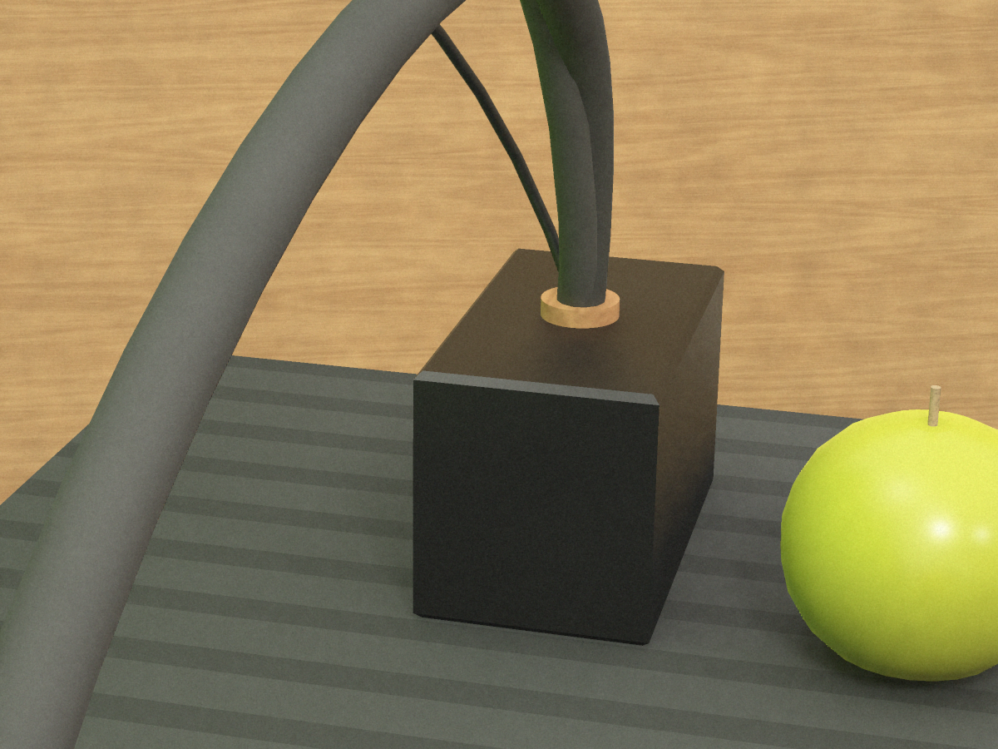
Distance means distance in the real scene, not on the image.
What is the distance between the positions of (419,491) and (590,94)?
114 millimetres

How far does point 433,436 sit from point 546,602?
54 millimetres

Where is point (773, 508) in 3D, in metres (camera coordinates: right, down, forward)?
(0.083, 0.040, 0.672)

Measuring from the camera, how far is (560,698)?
1.845 feet

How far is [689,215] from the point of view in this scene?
2.644 meters

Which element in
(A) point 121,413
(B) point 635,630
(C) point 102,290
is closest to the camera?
(A) point 121,413

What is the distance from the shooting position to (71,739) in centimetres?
27.2

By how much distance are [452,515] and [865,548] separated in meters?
0.111

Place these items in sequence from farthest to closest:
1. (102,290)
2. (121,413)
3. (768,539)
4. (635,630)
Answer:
(102,290) → (768,539) → (635,630) → (121,413)

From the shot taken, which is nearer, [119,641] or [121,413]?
[121,413]

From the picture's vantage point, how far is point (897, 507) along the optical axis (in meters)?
0.540

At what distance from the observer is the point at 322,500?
0.673m

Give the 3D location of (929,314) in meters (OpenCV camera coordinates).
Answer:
(0.530, -0.073, 2.738)

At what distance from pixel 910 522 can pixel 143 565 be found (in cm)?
22.1

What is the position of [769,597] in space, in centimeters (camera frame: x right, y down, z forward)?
(7.5, 6.2, 61.6)

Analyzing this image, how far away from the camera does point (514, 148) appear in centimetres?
60.7

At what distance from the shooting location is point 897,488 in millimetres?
543

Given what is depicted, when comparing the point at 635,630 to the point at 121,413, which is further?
the point at 635,630

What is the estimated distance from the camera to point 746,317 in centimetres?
270.3

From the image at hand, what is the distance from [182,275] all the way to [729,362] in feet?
7.989

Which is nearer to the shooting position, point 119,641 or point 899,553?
point 899,553

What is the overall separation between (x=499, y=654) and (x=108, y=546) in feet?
1.023

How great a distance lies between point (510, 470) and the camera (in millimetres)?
578
